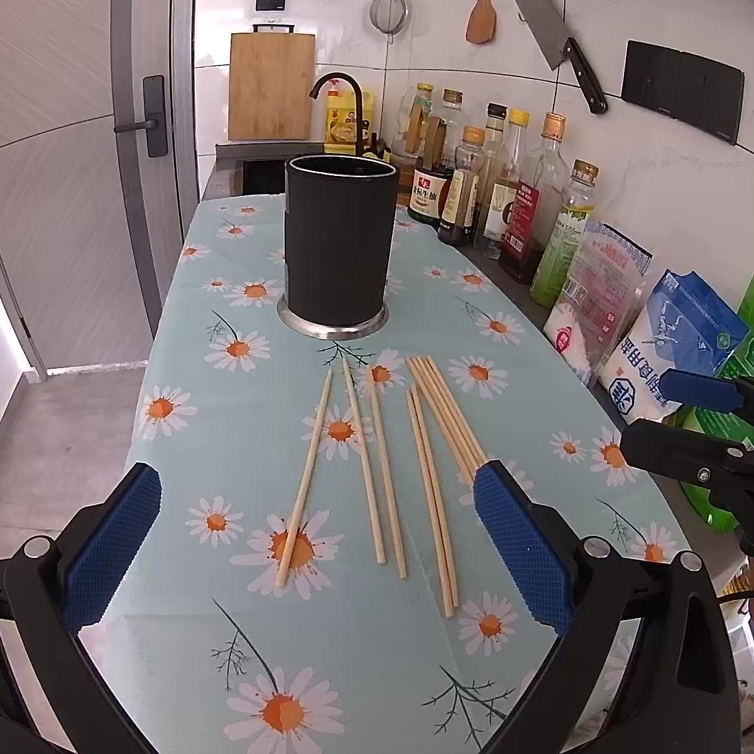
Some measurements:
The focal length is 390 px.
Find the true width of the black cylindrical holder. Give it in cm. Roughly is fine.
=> 10
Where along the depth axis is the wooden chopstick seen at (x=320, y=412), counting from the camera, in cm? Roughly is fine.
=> 31
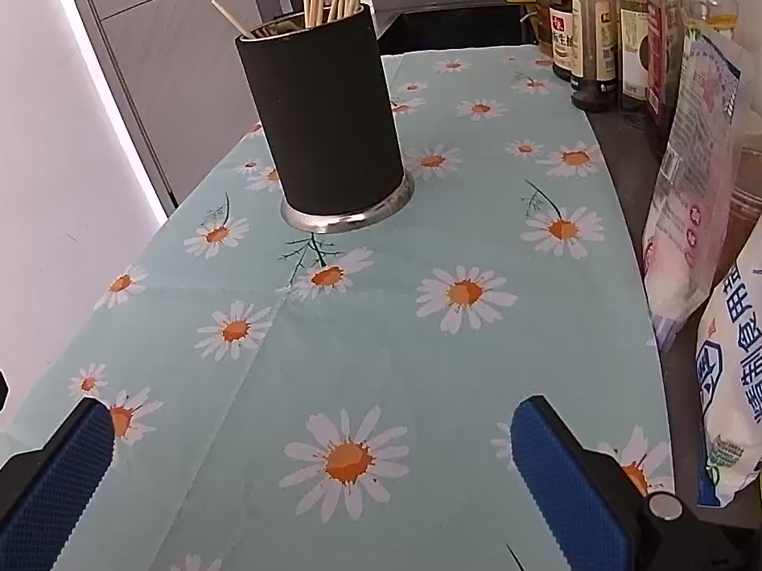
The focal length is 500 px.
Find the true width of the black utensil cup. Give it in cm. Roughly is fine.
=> 10
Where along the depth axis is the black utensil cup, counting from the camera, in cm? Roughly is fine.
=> 33
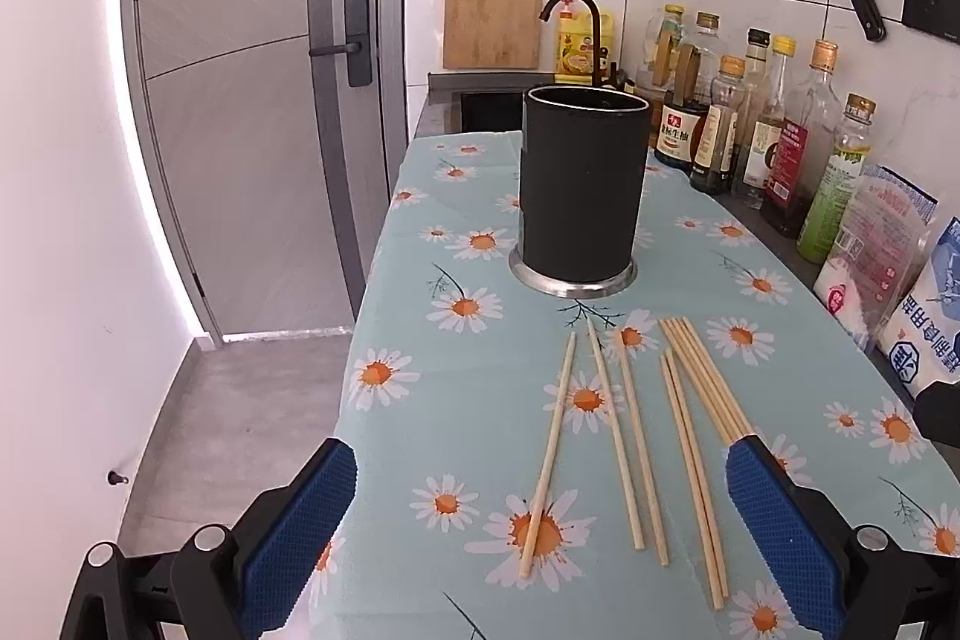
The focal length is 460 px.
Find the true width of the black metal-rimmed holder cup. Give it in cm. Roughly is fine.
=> 10
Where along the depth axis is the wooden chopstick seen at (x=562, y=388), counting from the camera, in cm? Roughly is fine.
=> 31
